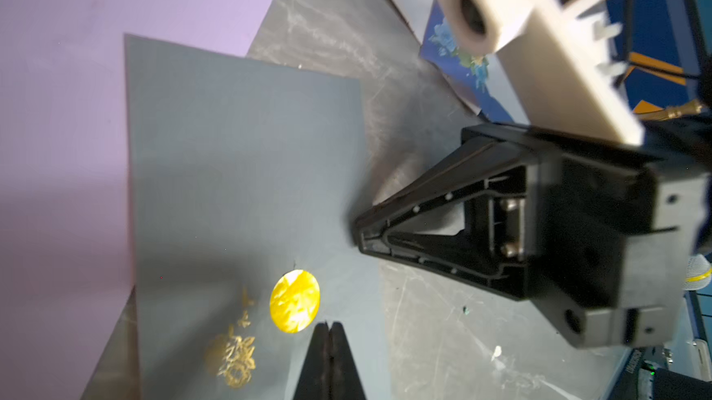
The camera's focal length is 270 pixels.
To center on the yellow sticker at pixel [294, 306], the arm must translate left.
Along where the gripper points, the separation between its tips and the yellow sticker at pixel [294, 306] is 0.9 inches.
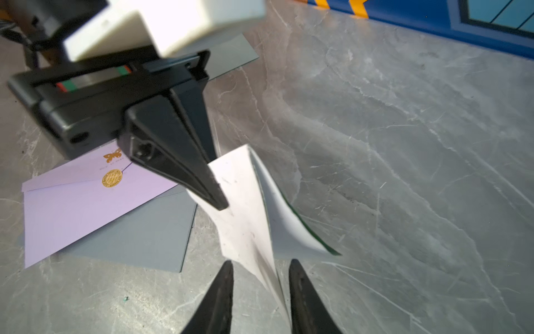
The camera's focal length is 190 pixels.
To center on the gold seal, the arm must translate left.
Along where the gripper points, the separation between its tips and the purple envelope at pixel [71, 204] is 4.9 inches.
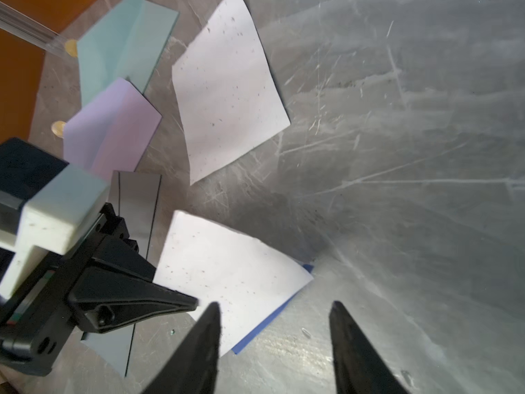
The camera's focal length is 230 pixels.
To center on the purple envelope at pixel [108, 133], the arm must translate left.
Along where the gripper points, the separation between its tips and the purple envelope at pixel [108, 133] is 11.8 inches.
